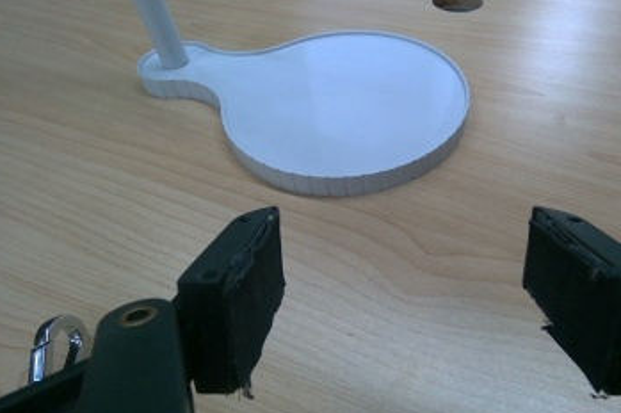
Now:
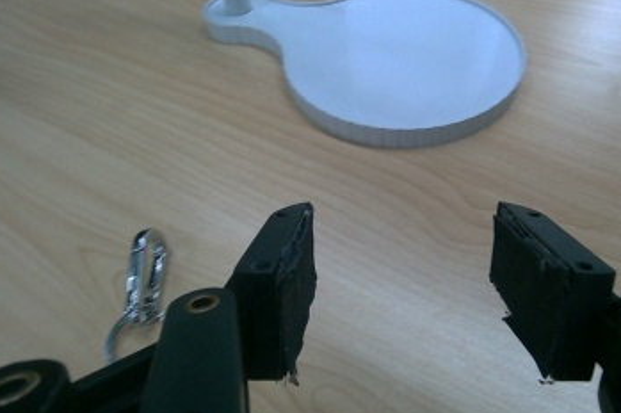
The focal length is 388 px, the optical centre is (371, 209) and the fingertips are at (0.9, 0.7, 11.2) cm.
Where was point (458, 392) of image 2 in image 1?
out of view
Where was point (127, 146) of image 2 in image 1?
[47, 217]
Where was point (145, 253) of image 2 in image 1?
[52, 346]
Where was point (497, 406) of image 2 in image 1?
out of view
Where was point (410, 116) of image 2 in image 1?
[355, 162]
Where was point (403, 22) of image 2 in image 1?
[345, 65]
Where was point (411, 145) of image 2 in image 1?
[359, 191]
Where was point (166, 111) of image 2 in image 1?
[94, 174]
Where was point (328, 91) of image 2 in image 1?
[268, 142]
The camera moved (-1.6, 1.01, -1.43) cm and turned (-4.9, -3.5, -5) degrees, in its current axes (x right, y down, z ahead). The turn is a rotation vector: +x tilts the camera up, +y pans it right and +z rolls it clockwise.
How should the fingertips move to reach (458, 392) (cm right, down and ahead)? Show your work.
In image 1: out of view, so can't triangulate
Depth ~ 16.1 cm
Right of the camera = (x - centre x) * depth / focal length = (458 - 371) * 16.1 / 388 = 3.6 cm
Down from the camera = (y - centre y) * depth / focal length = (392 - 209) * 16.1 / 388 = 7.6 cm
Offset = (right, down, depth) - fingertips = (3.6, 7.6, 16.1) - (0.9, 0.7, 11.2) = (2.7, 6.9, 4.9) cm
Would the fingertips close on that exact spot? no
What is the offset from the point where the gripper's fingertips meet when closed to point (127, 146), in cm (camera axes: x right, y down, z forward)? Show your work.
In image 1: (47, 217)
Lens distortion: small
Without the rotation = (47, 217) rotated by (4.9, 3.5, 5) degrees = (86, 158)
Disparity in x = 86 - 127 = -41 px
Pixels from centre = 86 - 371 = -285 px
Depth = (focal length * move right - pixels from centre * move ahead) / disparity = (388 * (-1.6) - (-285) * (-1.43)) / (-41) = (-620.8 - 407.55) / (-41) = -1028.35 / (-41) = 25.1 cm
Right of the camera = (x - centre x) * depth / focal length = (127 - 371) * 25.1 / 388 = -15.8 cm
Down from the camera = (y - centre y) * depth / focal length = (146 - 209) * 25.1 / 388 = -4.1 cm
Offset = (right, down, depth) - fingertips = (-15.8, -4.1, 25.1) - (0.9, 0.7, 11.2) = (-16.7, -4.8, 13.9) cm
Would the fingertips close on that exact spot? no
